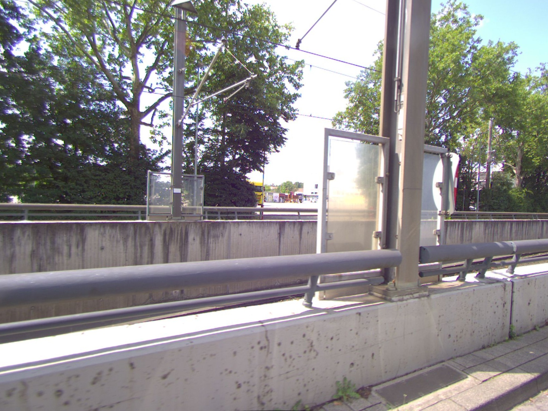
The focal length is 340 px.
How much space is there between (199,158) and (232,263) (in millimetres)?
13370

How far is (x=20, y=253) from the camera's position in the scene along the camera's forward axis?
7779 mm

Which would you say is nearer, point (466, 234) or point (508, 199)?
point (466, 234)

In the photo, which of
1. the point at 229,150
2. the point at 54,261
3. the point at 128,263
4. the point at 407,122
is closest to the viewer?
the point at 407,122

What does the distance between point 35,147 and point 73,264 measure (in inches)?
450

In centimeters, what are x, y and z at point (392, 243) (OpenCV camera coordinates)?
(100, 30, 283)

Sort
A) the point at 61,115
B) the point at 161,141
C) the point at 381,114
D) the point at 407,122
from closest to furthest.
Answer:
the point at 407,122
the point at 381,114
the point at 61,115
the point at 161,141

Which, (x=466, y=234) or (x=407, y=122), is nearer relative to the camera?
(x=407, y=122)

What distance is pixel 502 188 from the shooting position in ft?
125

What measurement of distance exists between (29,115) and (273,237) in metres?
13.7

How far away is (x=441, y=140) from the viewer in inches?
1311

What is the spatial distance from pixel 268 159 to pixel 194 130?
5.28 metres

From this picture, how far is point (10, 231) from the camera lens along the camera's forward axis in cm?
768

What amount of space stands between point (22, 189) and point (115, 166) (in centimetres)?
518

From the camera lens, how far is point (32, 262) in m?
7.91

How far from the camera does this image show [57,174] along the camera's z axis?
756 inches

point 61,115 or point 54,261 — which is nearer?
point 54,261

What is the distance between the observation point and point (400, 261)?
9.00 feet

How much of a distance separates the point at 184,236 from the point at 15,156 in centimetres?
1239

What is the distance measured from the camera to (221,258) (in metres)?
10.2

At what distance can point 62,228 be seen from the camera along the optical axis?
817 centimetres

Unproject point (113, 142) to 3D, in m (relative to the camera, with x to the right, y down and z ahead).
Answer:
(-9.04, -3.38, 19.27)

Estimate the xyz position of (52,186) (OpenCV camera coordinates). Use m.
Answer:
(-10.96, -0.89, 16.94)
